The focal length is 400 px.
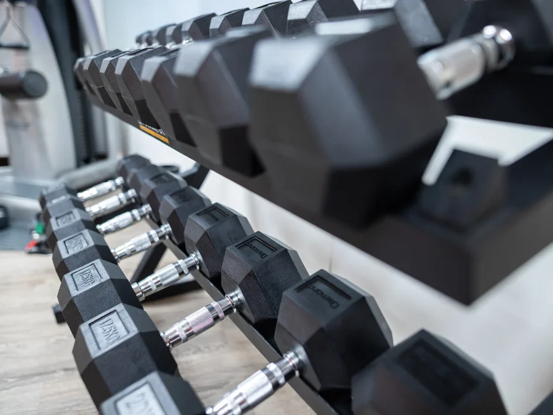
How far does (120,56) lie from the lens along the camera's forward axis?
0.70m

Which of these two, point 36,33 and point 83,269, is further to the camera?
point 36,33

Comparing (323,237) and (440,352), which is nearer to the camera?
(440,352)

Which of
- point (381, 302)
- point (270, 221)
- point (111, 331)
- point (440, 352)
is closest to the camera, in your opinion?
point (440, 352)

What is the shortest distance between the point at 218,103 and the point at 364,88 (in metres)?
0.14

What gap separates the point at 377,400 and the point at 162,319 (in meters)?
1.00

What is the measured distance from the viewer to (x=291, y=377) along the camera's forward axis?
614 millimetres

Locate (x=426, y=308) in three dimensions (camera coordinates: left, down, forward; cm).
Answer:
(-32, 21, 83)

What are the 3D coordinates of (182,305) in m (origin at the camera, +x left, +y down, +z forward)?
(0.34, 0.35, 1.42)

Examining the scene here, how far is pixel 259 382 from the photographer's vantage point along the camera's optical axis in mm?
567

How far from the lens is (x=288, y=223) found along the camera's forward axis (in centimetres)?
127

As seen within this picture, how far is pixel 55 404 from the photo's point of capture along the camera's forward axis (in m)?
1.03

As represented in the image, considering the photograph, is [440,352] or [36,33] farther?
[36,33]

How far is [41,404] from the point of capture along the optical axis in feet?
3.36

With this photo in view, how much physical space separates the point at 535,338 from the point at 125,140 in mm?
2851

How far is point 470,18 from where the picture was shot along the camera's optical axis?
366 mm

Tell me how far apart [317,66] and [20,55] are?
234 centimetres

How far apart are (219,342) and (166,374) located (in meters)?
0.72

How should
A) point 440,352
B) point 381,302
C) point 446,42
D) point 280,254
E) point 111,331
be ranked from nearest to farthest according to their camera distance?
1. point 446,42
2. point 440,352
3. point 111,331
4. point 280,254
5. point 381,302

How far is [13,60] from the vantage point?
6.72 feet

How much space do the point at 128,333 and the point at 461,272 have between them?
1.74 feet

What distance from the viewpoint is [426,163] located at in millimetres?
284

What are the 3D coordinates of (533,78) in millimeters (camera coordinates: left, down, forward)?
(-227, -114, 346)
